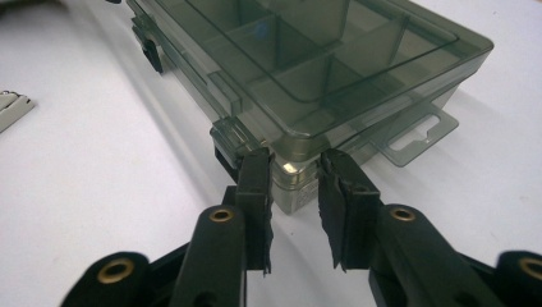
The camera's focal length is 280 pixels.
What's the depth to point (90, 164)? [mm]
160
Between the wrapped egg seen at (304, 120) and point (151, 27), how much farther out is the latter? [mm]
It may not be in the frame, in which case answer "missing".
missing
